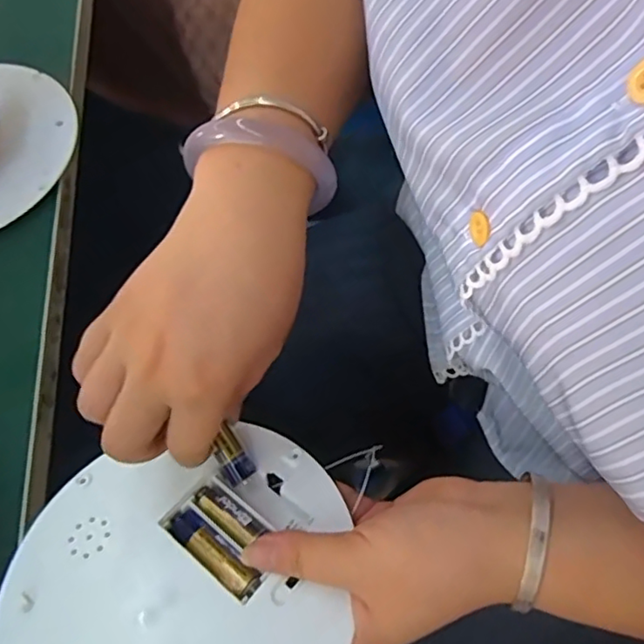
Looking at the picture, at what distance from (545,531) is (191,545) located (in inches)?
6.24

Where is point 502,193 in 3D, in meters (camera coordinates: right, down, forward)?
(0.062, -0.044, 0.192)

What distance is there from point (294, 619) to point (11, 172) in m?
0.318

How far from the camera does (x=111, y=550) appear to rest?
0.932ft

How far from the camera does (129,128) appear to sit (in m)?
0.665

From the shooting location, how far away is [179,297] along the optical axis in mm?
247

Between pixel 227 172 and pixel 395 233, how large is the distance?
28.6 cm

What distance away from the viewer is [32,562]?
0.923ft

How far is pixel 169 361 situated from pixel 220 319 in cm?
2.6

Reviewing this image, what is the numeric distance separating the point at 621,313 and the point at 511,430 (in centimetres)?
12.6

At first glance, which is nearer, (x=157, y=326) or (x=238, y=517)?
(x=157, y=326)

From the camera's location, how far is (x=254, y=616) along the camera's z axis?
0.868ft

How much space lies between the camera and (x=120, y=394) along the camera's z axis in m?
0.250

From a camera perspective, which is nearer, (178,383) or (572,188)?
(572,188)

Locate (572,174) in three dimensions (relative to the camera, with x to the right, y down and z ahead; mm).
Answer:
(77, -46, 170)

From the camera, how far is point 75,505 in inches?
11.65

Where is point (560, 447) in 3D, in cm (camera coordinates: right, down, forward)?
(12.8, 6.5, 30.9)

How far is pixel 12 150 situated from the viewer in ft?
1.301

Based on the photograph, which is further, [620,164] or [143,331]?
[143,331]

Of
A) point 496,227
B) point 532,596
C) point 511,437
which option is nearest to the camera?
point 496,227

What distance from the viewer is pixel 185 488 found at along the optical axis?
0.984 ft

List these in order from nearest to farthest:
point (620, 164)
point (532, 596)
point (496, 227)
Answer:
1. point (620, 164)
2. point (496, 227)
3. point (532, 596)

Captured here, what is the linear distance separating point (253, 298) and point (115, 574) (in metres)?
0.138
